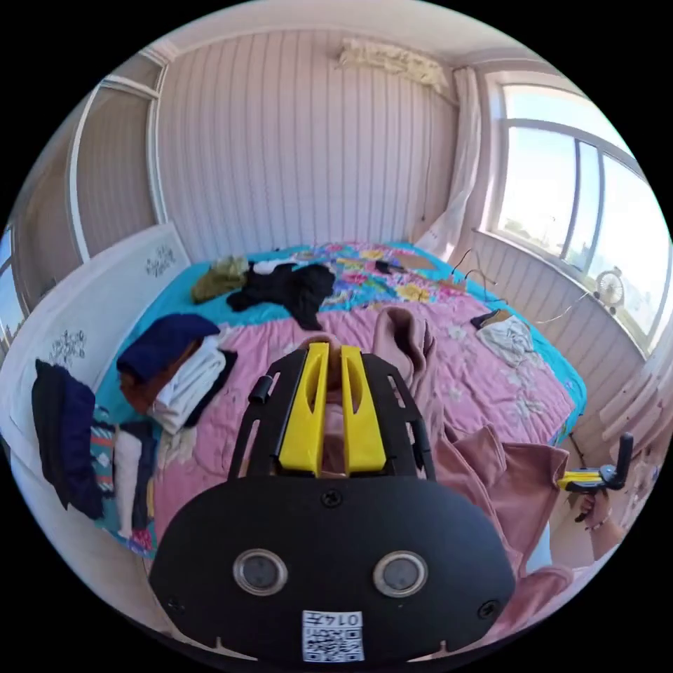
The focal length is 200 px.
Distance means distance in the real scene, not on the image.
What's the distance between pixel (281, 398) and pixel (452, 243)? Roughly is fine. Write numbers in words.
Eight feet.
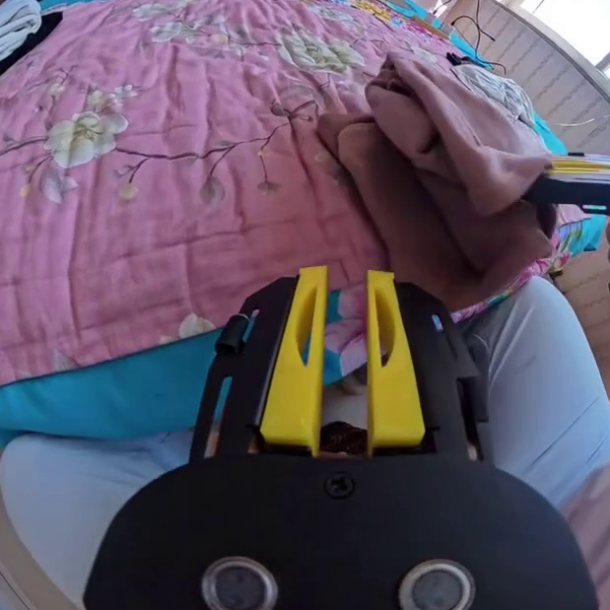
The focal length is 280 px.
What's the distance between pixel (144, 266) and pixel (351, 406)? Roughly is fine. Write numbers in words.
Two feet.
